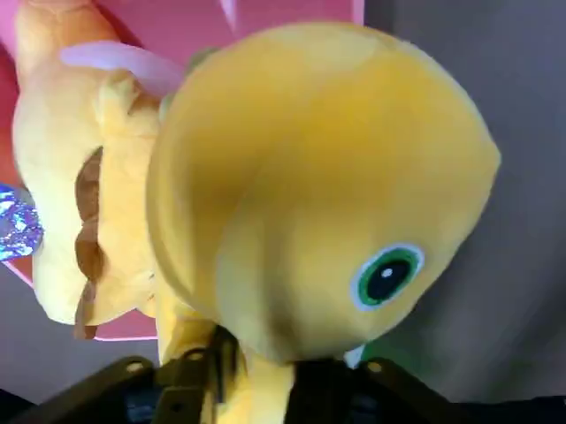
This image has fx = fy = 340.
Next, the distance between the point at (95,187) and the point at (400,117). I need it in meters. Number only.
0.148

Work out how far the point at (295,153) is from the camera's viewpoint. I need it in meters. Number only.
0.086

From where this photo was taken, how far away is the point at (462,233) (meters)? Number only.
0.102

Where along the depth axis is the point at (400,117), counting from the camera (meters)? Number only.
0.085

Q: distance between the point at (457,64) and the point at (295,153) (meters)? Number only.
0.207

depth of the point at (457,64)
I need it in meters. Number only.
0.233

